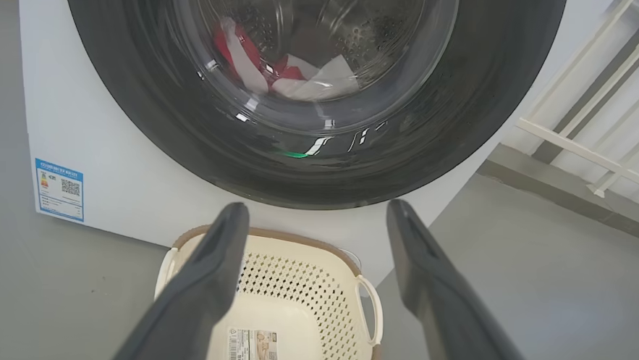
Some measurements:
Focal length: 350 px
Prompt: Which sits further from the lens, point 586,299 or point 415,56? Tell me briefly.
Response: Point 586,299 is further.

Prompt: Would you say point 323,237 or point 525,270 is farther from the camera? Tell me briefly.
Response: It would be point 525,270.

Prompt: From the viewpoint of this shot, is point 362,32 under 0.72 metres away?
Response: Yes.

Prompt: Between point 536,262 and point 444,286, which is nearer the lens? Tell me briefly.
Response: Point 444,286 is nearer the lens.

Prompt: What's the 3D distance point 362,32 to point 323,237? Roughly is fine. Tell me briefly.
Response: They're about 0.32 metres apart.

